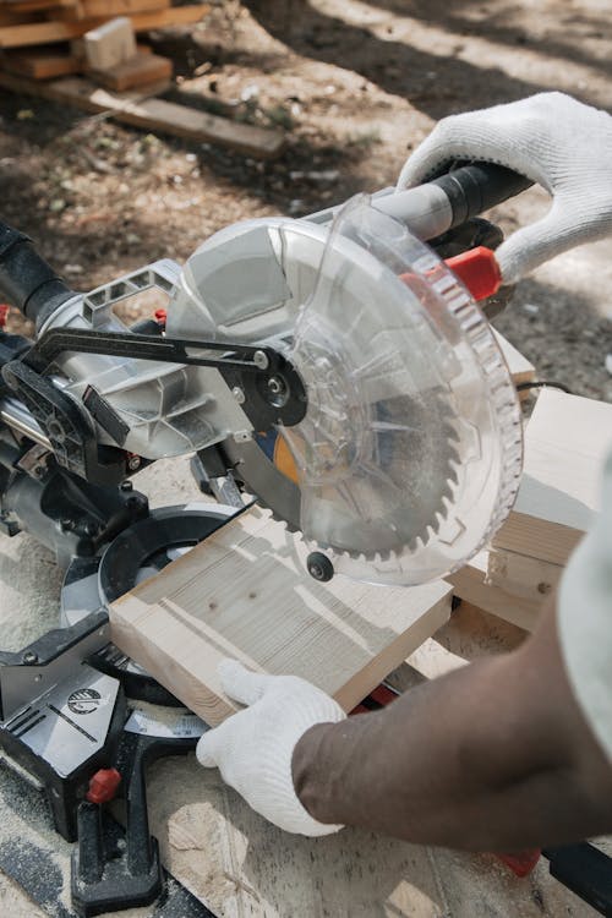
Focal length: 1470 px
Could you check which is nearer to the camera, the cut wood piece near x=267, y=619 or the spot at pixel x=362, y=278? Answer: The spot at pixel x=362, y=278
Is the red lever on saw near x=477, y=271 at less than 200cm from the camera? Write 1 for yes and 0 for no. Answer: 1
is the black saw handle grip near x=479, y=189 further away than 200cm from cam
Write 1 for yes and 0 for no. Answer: 0
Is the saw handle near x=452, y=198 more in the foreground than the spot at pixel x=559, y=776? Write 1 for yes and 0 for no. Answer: 0
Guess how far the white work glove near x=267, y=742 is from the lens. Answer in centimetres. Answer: 108.1cm
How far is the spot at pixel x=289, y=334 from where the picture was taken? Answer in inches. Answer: 41.8in
